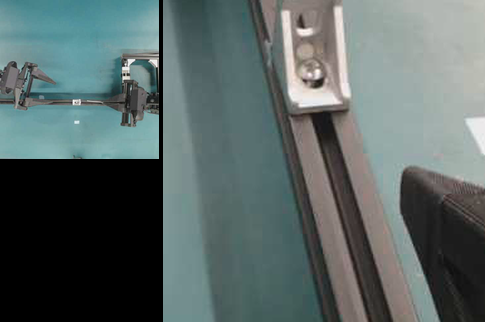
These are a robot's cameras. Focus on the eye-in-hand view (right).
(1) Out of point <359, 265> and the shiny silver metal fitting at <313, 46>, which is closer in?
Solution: point <359, 265>
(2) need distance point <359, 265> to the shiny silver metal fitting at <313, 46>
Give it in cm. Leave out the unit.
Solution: 7.5
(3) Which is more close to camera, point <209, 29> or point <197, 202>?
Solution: point <197, 202>
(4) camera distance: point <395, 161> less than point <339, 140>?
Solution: no
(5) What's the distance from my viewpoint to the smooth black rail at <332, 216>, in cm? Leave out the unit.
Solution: 21.8
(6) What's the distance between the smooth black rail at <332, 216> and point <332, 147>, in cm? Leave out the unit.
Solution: 2.7
